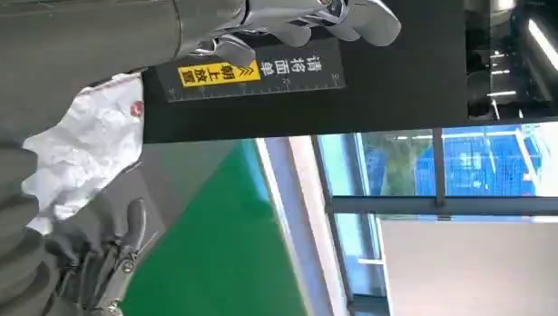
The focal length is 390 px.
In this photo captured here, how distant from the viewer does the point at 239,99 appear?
402 millimetres

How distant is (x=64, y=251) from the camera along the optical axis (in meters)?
0.42

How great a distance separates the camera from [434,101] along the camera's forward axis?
331 mm

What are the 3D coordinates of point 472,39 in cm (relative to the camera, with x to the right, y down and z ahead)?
(15.6, -9.5, 29.8)

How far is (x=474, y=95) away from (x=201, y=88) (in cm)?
26.6

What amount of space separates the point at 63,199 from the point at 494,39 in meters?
0.42

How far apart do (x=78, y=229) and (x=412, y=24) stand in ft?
1.30

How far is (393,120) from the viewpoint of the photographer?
0.35 meters

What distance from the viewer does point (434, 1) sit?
290 mm

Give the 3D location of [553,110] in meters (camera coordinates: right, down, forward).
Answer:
(0.226, -0.039, 0.302)

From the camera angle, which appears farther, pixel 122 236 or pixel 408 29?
pixel 122 236

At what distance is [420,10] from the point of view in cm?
29.7

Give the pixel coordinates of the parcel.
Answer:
[88,155]

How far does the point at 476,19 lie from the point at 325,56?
0.13 metres

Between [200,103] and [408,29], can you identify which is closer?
[408,29]

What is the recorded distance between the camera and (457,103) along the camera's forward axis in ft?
1.06

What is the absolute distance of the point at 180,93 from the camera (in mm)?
427
